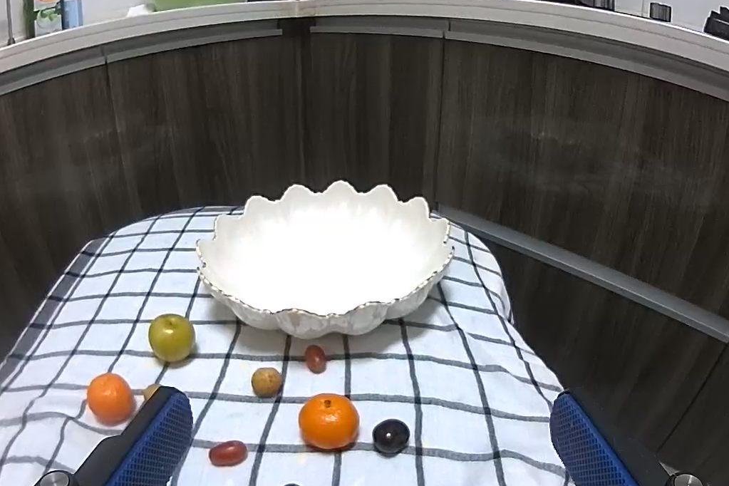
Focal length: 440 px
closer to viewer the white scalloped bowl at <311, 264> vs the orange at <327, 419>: orange
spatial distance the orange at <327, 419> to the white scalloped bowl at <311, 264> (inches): 10.3
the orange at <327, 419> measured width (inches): 1.8
